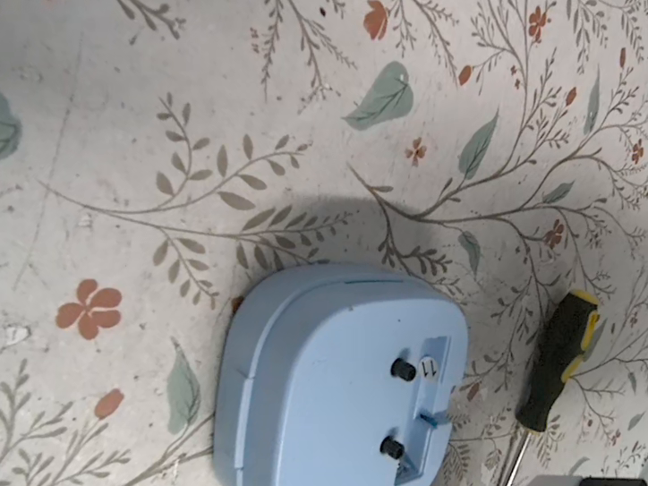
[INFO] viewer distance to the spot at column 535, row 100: 11.1in.
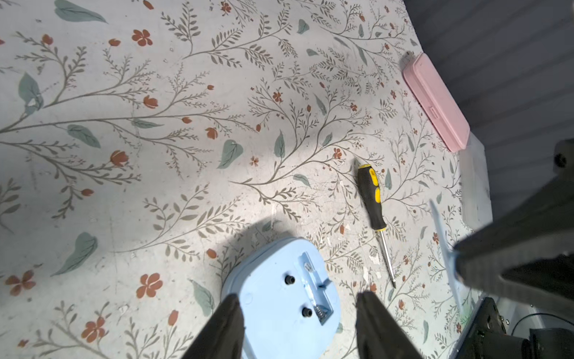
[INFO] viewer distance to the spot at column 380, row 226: 12.4in.
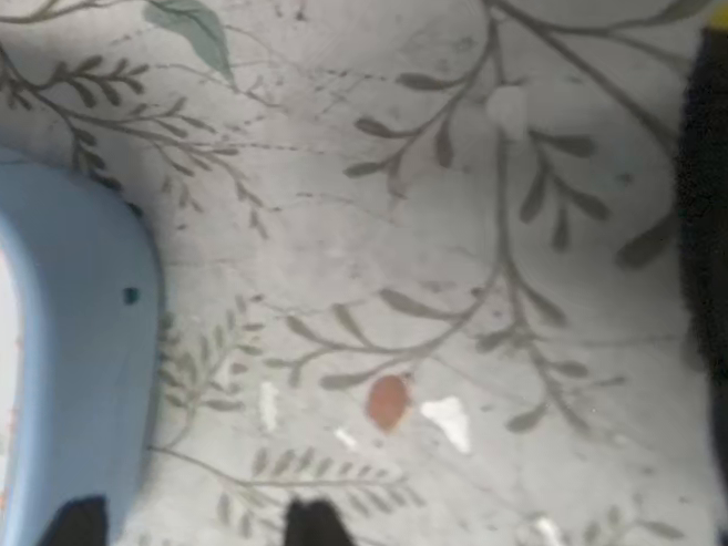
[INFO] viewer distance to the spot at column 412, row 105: 5.5in.
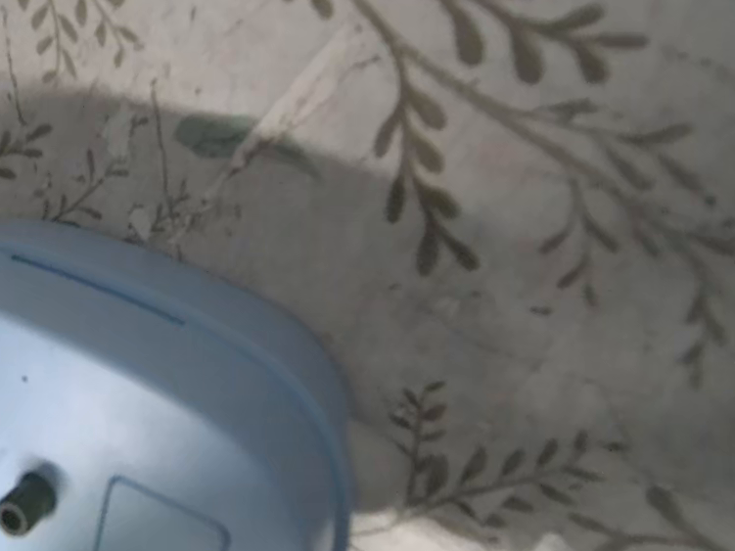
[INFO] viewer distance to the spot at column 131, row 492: 3.2in.
